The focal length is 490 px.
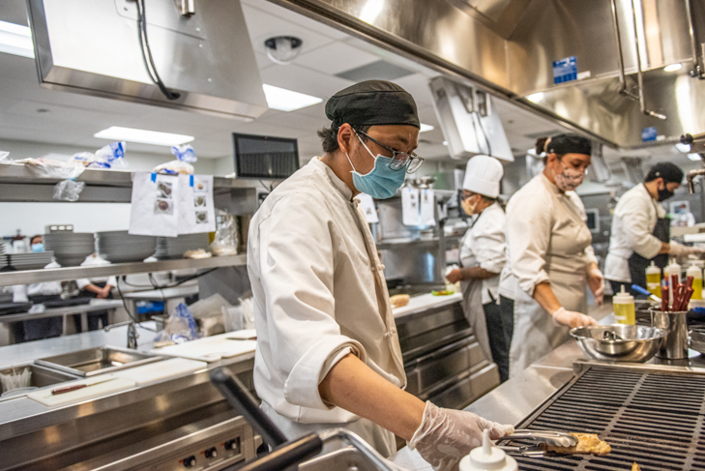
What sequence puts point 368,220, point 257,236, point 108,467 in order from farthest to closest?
point 368,220
point 108,467
point 257,236

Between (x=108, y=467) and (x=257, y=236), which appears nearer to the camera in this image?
(x=257, y=236)

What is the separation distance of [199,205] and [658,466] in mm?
2262

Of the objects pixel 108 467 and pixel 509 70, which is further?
pixel 509 70

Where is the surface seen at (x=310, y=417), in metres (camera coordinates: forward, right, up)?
(1.14, -0.10, -0.42)

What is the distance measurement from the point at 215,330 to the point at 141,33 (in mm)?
1662

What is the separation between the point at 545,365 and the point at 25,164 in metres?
2.17

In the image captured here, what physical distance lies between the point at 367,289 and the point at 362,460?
0.51 meters

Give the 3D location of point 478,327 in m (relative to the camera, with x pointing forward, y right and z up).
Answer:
(3.94, 1.01, -0.74)

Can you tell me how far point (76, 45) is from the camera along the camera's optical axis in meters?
1.78

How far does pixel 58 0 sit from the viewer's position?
1.78 m

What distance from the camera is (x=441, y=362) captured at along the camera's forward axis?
3576 mm

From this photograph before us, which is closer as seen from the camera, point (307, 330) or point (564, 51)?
point (307, 330)

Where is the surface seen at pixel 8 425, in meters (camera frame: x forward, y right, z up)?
(1.56, -1.07, -0.59)

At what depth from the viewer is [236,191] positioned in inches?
119

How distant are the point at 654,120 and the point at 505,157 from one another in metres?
1.66

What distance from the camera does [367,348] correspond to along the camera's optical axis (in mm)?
1247

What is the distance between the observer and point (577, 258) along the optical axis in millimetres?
2743

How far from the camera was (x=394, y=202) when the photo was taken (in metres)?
4.62

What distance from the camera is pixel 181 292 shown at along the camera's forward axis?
23.7ft

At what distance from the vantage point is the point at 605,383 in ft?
4.61

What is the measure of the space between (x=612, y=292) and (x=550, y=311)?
3158 millimetres

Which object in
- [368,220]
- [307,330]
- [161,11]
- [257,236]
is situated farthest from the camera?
[368,220]
